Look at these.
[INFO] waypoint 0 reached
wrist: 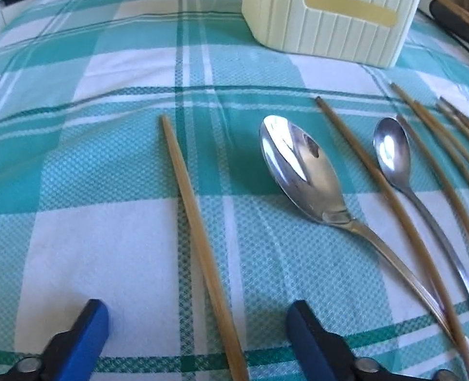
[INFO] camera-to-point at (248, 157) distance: 16.9 cm.
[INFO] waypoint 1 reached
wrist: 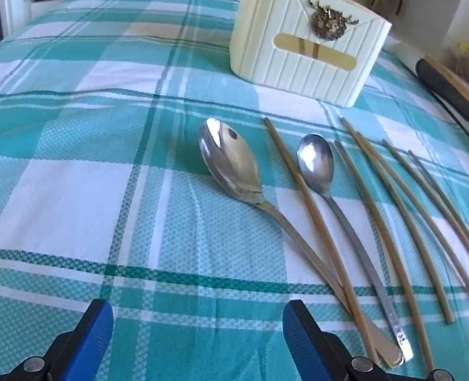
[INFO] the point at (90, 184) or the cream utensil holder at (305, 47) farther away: The cream utensil holder at (305, 47).
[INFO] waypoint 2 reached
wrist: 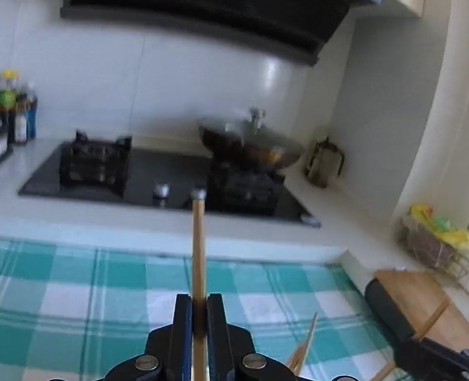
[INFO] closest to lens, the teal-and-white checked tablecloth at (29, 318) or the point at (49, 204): The teal-and-white checked tablecloth at (29, 318).
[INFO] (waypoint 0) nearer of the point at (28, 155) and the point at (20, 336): The point at (20, 336).
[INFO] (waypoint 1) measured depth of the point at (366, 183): 24.7 cm.
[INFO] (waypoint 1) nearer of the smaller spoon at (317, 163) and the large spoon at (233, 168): The large spoon.
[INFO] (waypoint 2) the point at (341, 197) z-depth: 109.4 cm.
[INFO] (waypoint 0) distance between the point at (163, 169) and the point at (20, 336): 11.2 cm.
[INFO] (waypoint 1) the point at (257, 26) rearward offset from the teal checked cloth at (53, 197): 11.6 cm.
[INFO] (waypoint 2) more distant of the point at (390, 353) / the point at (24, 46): The point at (24, 46).
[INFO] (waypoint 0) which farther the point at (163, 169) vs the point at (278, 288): The point at (163, 169).
